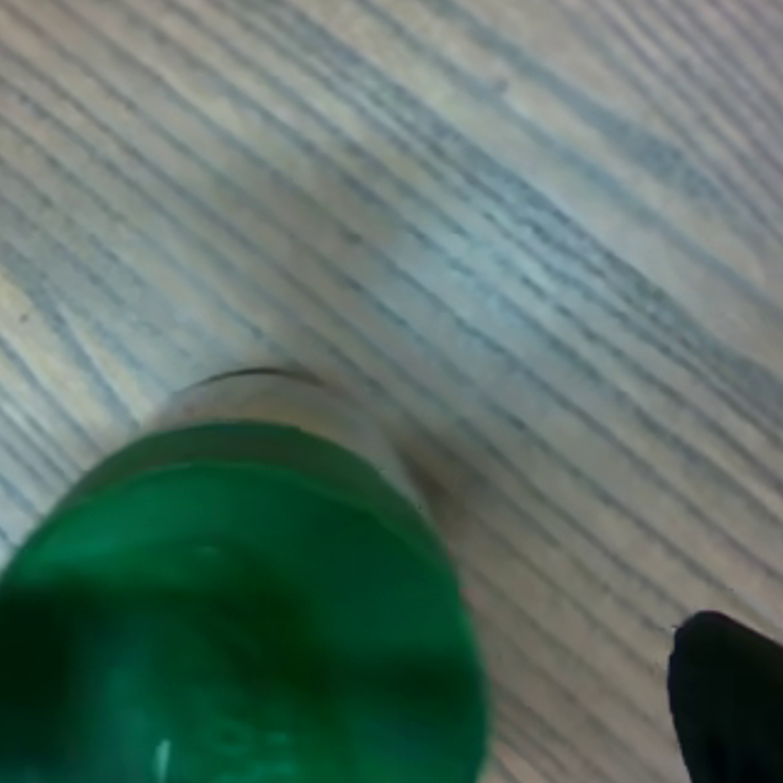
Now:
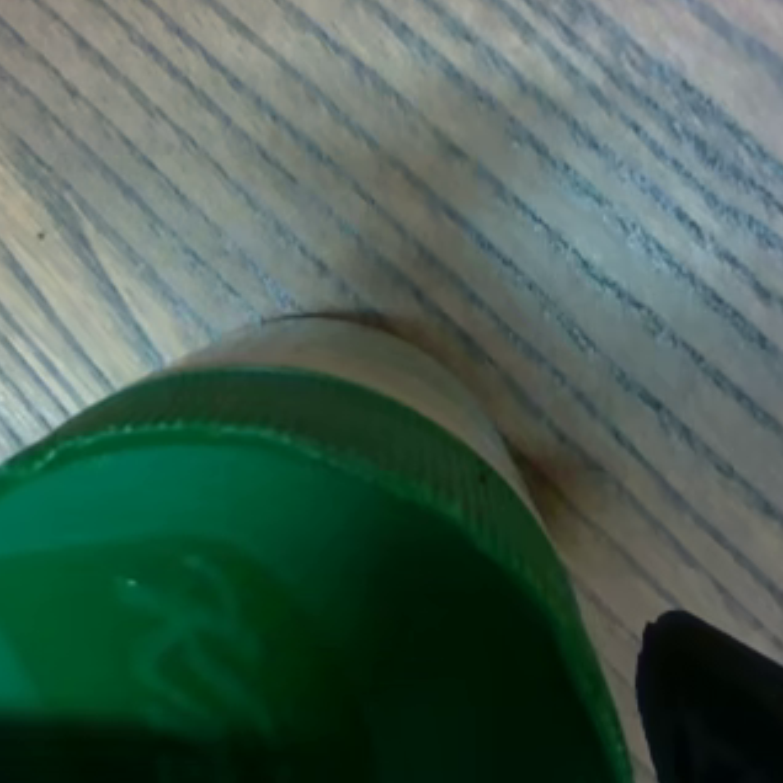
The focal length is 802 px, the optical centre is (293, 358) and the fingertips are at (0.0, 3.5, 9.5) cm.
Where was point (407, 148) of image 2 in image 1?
[319, 239]
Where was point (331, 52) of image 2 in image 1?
[255, 165]
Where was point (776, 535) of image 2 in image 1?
[614, 518]
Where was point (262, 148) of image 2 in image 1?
[204, 243]
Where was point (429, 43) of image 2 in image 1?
[330, 156]
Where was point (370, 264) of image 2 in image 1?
[295, 328]
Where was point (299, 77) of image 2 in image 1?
[230, 185]
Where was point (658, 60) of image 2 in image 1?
[502, 166]
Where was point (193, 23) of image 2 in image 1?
[144, 145]
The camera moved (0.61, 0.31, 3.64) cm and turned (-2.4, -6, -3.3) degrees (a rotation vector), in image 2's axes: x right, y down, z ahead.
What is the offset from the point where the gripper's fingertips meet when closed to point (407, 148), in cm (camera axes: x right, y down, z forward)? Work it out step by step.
Same point in image 1: (319, 239)
Lens distortion: small
Without the rotation = (319, 239) rotated by (2.4, 6, 3.3) degrees = (412, 207)
Shift in y = 207 - 148 = 59 px
Pixels from centre = 207 - 358 = -151 px
Depth = (focal length * move down - pixels from centre * move ahead) / shift = (802 * 0.31 - (-151) * 3.64) / 59 = (248.62 - (-549.64)) / 59 = 798.26 / 59 = 13.5 cm
Right of the camera = (x - centre x) * depth / focal length = (407 - 293) * 13.5 / 802 = 1.9 cm
Down from the camera = (y - centre y) * depth / focal length = (148 - 358) * 13.5 / 802 = -3.5 cm
From the fingertips = (right, down, depth) - fingertips = (1.9, -3.5, 13.5) - (0.0, 3.5, 9.5) = (1.9, -7.0, 4.0) cm
Between the fingers? no
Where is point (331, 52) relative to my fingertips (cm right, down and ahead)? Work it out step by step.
Same point in image 1: (255, 165)
Lens distortion: small
Without the rotation = (255, 165) rotated by (2.4, 6, 3.3) degrees = (351, 129)
Shift in y = 129 - 52 = 77 px
Pixels from centre = 129 - 358 = -229 px
Depth = (focal length * move down - pixels from centre * move ahead) / shift = (802 * 0.31 - (-229) * 3.64) / 77 = (248.62 - (-833.56)) / 77 = 1082.18 / 77 = 14.1 cm
Right of the camera = (x - centre x) * depth / focal length = (331 - 293) * 14.1 / 802 = 0.7 cm
Down from the camera = (y - centre y) * depth / focal length = (52 - 358) * 14.1 / 802 = -5.4 cm
From the fingertips = (right, down, depth) - fingertips = (0.7, -5.4, 14.1) - (0.0, 3.5, 9.5) = (0.7, -8.9, 4.6) cm
Between the fingers? no
